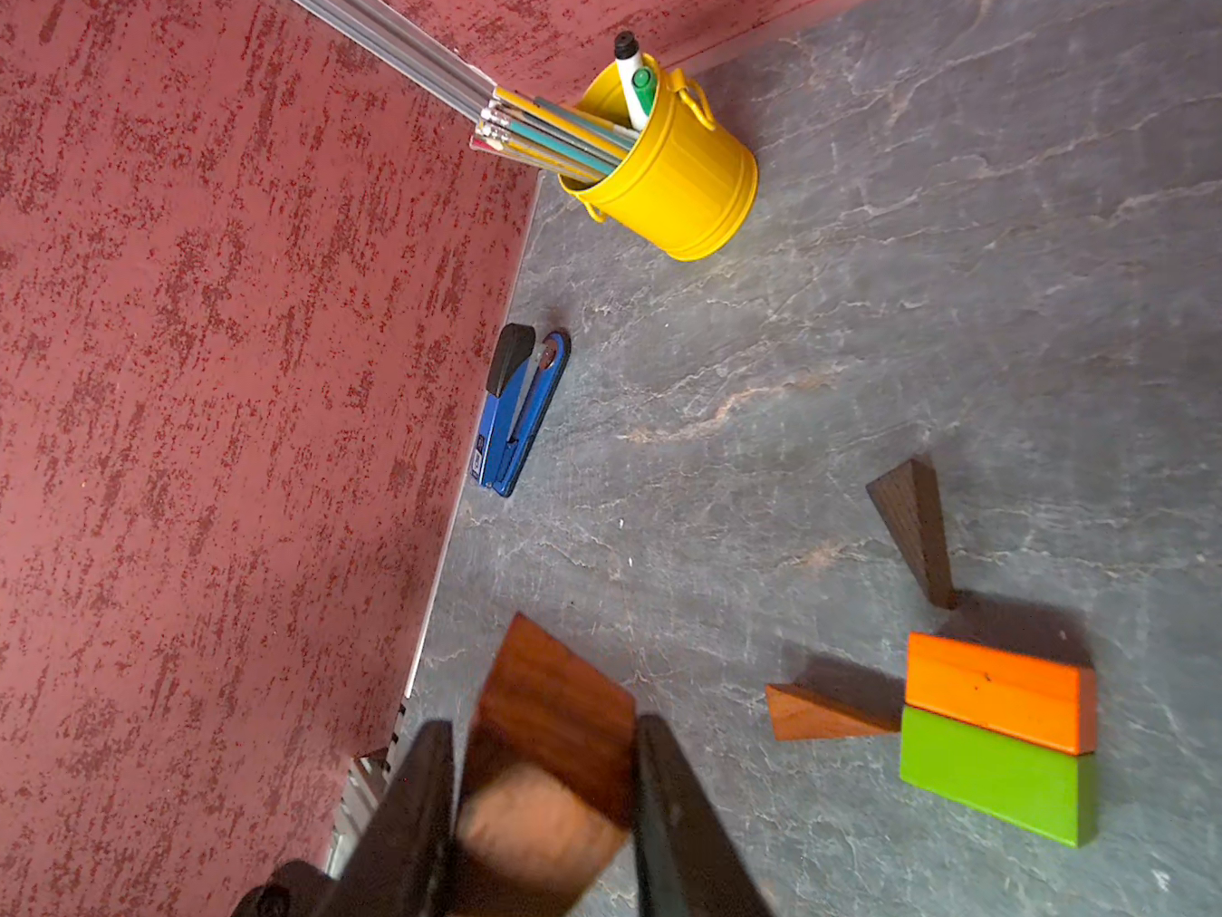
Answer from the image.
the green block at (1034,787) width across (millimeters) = 30
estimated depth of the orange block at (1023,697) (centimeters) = 24
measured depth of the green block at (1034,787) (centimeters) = 23
